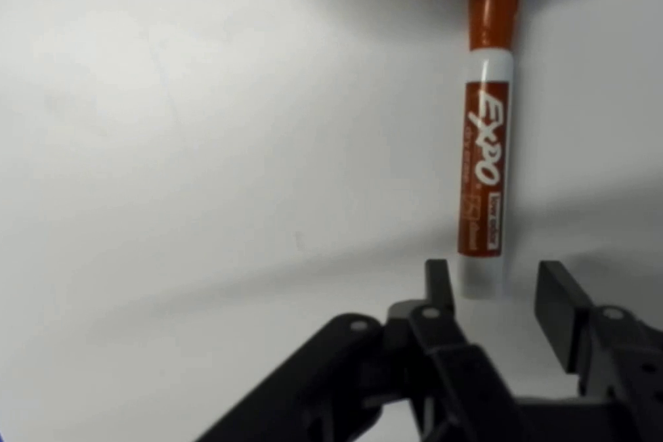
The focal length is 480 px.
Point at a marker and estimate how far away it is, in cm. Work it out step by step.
Position in the image: (475, 273)
Opposite edges: (463, 147), (509, 150)
Span in the image = √((509 − 463)² + (150 − 147)²) = 46 px
True span ≈ 1.6 cm
Distance from the camera = focal length × true span ÷ span in the image = 480 × 1.6 ÷ 46 = 16.7 cm
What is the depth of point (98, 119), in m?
0.186
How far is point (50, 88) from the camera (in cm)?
18.4
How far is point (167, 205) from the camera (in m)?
0.191
